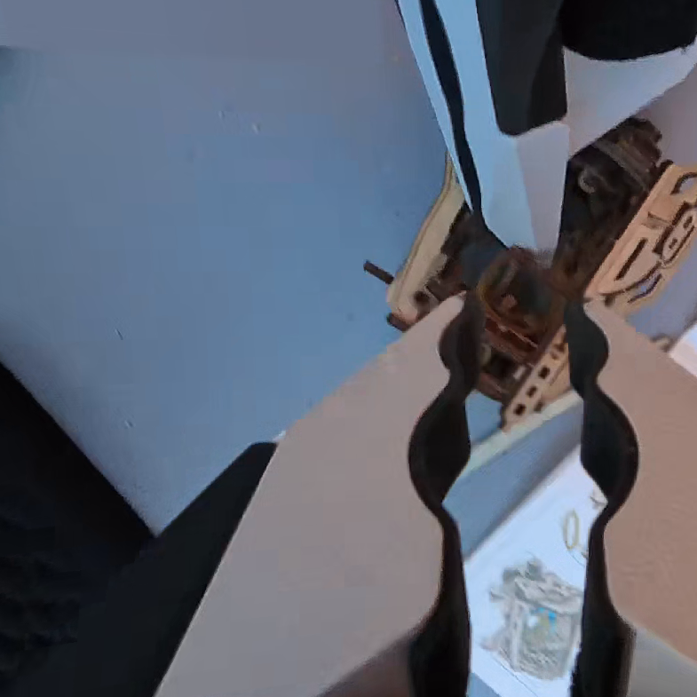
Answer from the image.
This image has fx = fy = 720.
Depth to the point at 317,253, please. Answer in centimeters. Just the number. 27.5
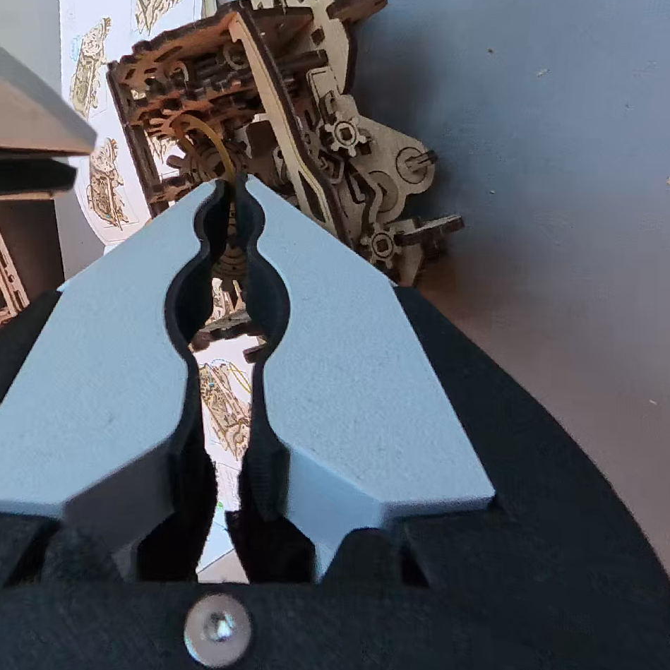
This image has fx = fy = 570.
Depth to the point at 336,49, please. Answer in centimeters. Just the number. 13.2
